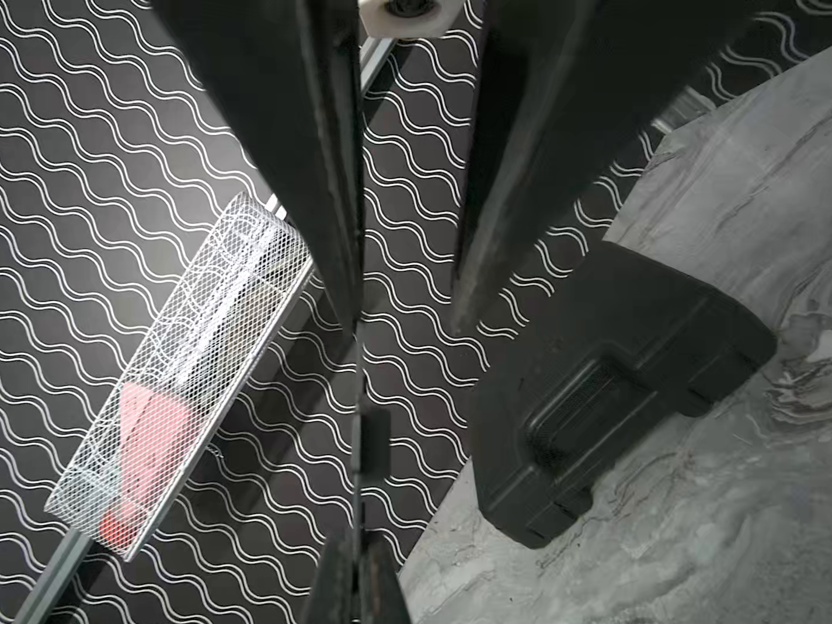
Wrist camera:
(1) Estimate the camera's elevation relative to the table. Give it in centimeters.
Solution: 25.0
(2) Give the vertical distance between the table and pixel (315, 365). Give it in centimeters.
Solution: 23.8
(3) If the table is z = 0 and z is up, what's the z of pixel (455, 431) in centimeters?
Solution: 1.8
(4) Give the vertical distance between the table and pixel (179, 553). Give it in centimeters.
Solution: 25.9
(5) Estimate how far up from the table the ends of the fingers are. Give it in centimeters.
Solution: 21.4
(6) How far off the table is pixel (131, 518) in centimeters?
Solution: 32.3
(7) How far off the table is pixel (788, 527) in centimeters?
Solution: 0.0
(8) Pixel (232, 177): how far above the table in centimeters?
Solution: 47.2
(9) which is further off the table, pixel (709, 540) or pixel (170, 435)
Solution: pixel (170, 435)
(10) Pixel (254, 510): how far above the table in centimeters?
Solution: 20.3
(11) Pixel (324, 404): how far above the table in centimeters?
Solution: 19.7
